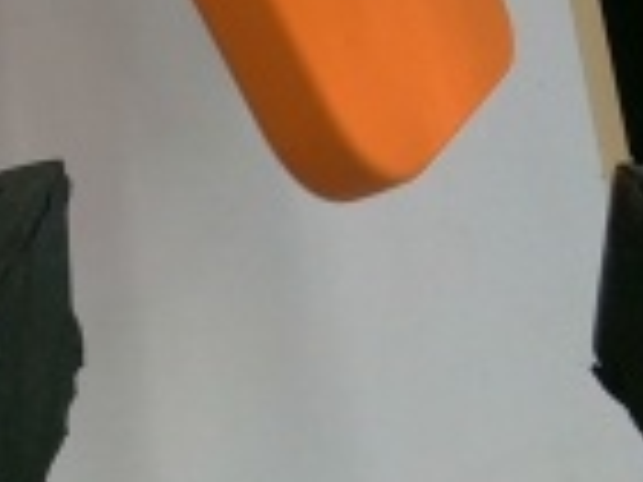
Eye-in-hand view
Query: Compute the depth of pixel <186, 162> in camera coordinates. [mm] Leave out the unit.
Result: 241
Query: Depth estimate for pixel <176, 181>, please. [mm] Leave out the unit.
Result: 238
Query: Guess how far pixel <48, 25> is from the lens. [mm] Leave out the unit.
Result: 214
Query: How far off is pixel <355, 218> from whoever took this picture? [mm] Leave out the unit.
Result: 296
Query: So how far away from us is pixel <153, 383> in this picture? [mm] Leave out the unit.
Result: 221
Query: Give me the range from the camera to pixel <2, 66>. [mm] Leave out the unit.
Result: 202
